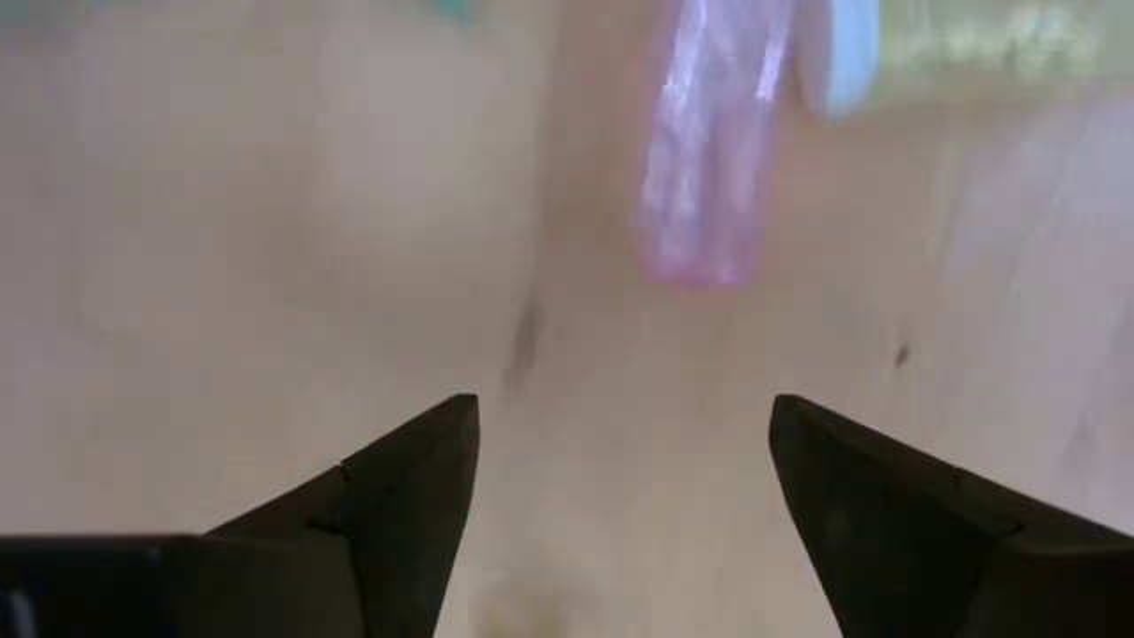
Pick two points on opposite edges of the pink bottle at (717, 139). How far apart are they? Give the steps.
Real size ≈ 2.7 cm
Edge pixels: (653, 129), (772, 148)
Size in pixels = √((772 − 653)² + (148 − 129)²) = 121 px
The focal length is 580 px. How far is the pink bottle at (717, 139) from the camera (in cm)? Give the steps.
Distance = focal length × real size / size in pixels = 580 × 2.7 / 121 = 12.9 cm
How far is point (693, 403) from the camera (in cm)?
14.2
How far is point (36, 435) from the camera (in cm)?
13.8
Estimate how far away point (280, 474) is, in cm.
14.3
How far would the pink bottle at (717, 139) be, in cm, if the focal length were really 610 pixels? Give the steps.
Distance = focal length × real size / size in pixels = 610 × 2.7 / 121 = 13.6 cm
